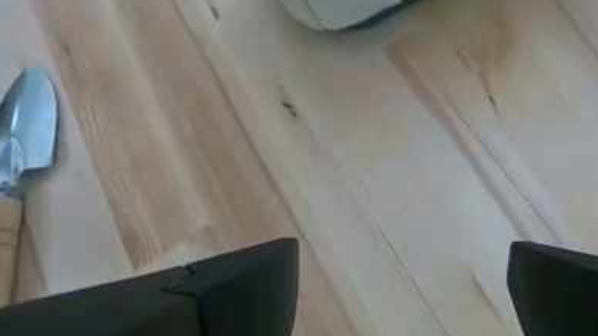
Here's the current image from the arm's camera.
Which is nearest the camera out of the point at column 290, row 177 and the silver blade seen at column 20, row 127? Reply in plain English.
In this photo, of the point at column 290, row 177 and the silver blade seen at column 20, row 127, the one closer to the camera is the point at column 290, row 177.
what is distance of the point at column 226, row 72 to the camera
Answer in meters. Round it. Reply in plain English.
From where the picture was taken, the point at column 226, row 72 is about 0.26 meters away.
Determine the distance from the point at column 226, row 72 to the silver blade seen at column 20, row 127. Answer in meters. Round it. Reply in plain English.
Measured in 3D, the distance from the point at column 226, row 72 to the silver blade seen at column 20, row 127 is 0.12 meters.
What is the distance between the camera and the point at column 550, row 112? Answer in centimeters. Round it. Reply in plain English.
The point at column 550, row 112 is at a depth of 20 centimeters.
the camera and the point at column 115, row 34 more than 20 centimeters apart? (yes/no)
Yes.
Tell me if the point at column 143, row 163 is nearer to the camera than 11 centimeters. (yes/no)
No.
